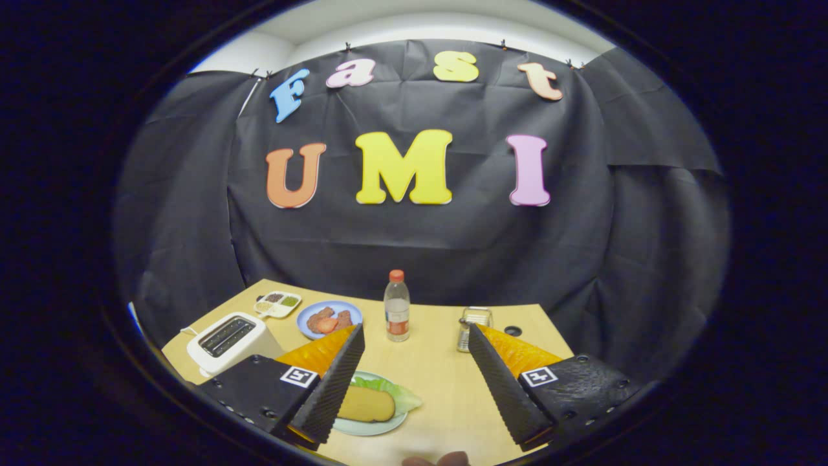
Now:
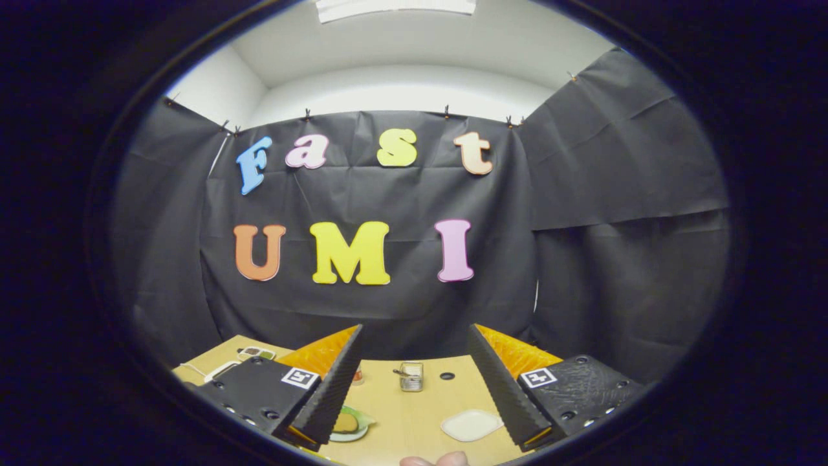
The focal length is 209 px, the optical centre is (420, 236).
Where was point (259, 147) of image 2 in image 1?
[295, 79]
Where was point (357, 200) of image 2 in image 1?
[412, 110]
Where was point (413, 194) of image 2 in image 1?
[478, 108]
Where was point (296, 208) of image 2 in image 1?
[339, 124]
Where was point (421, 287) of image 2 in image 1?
[489, 209]
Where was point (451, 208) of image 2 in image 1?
[523, 126]
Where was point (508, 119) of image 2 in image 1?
[569, 61]
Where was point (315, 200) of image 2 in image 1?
[362, 113]
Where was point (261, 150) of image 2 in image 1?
[298, 80]
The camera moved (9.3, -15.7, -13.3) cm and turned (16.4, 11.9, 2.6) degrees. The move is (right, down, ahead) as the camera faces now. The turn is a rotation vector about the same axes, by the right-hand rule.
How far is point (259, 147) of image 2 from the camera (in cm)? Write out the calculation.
Same point in image 1: (295, 79)
Lens distortion: too large to triangulate
Estimated depth ≈ 85.1 cm
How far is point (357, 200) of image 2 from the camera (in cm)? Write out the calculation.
Same point in image 1: (412, 110)
Lens distortion: too large to triangulate
Estimated depth ≈ 91.7 cm
